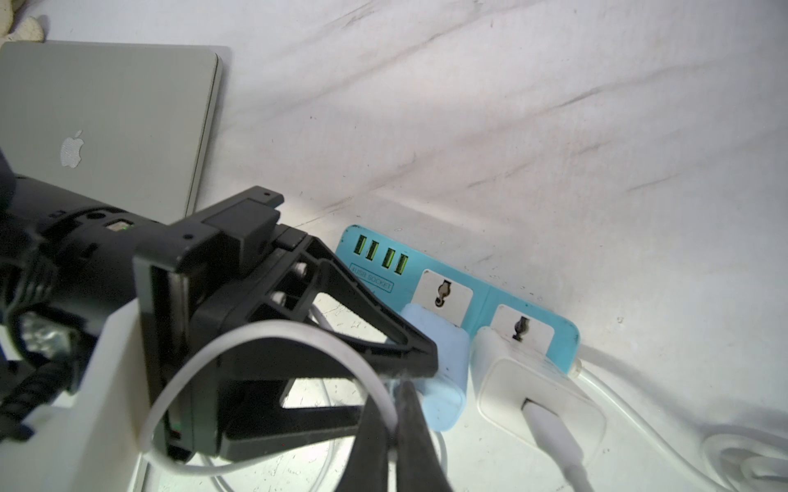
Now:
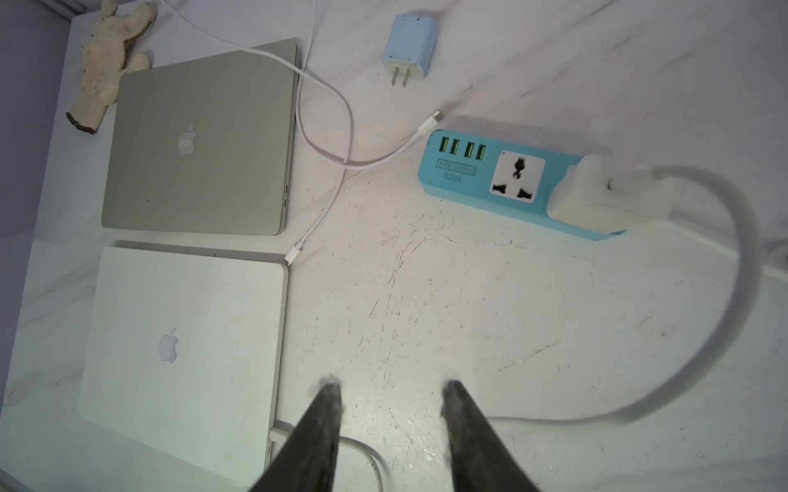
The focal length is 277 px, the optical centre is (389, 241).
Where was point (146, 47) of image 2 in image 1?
[40, 11]
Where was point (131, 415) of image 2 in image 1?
out of view
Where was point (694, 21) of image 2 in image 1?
[670, 144]
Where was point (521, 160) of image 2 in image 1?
[446, 283]
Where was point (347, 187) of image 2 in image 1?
hidden
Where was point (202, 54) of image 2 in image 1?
[108, 38]
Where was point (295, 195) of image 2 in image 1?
hidden
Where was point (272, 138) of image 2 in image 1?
[174, 171]
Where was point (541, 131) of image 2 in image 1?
[484, 236]
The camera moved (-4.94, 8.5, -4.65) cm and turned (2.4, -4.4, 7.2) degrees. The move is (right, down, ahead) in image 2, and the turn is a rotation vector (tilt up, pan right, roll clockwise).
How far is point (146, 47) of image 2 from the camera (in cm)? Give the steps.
Match in image 1: (40, 11)
Lens distortion: small, but non-square pixels can throw off triangulation
Depth by eye ~ 42.1 cm
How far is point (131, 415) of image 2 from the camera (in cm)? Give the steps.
Match in image 1: out of view, so can't triangulate
Depth by eye ~ 35.0 cm
